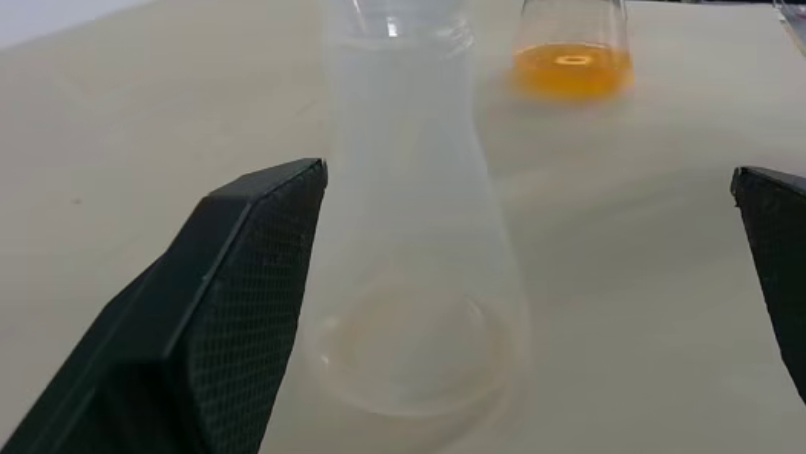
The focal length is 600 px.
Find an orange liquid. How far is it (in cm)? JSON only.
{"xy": [560, 69], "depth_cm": 43.5}
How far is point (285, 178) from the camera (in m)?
0.085
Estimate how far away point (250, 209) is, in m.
0.072
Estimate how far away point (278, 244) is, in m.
0.078
